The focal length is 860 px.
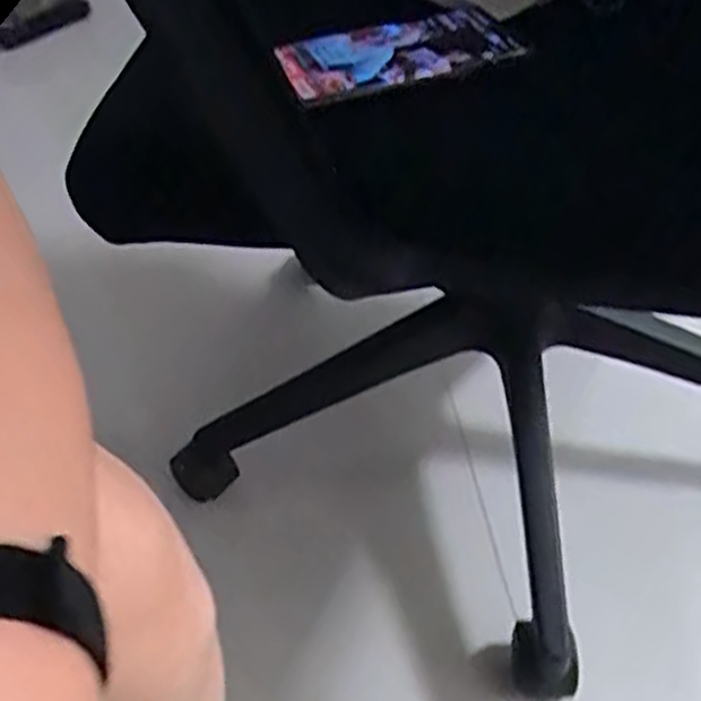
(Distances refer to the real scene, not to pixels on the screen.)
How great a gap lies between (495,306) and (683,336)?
0.164 m

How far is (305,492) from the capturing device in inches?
31.51

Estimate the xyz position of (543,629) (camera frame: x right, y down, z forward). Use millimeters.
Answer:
(139, 200, 618)

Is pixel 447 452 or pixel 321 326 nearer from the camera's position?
pixel 447 452

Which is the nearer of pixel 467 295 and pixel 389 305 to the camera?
pixel 467 295

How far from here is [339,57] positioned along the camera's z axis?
1.599ft

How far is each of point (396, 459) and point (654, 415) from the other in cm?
24.7

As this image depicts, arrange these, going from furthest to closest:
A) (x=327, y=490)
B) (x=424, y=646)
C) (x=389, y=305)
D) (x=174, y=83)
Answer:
(x=389, y=305) > (x=327, y=490) > (x=424, y=646) > (x=174, y=83)

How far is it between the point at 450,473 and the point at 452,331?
0.139m

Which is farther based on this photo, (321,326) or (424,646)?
(321,326)

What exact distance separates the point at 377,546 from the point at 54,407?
565mm

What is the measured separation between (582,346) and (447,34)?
1.149 ft

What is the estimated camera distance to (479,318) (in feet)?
2.446

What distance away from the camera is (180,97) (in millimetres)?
387

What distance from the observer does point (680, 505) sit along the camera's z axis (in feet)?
2.690

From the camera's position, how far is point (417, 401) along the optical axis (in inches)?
31.28

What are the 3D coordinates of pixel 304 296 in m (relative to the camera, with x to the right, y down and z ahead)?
(-0.051, -0.060, 0.961)

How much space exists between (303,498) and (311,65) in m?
0.437

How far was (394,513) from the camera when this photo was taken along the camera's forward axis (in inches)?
30.65

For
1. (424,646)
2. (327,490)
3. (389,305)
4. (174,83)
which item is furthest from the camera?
(389,305)

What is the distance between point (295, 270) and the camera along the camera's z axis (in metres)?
0.965

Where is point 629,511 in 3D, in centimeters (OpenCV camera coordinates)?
(27.2, 15.7, 84.4)

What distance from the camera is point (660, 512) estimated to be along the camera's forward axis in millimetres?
832
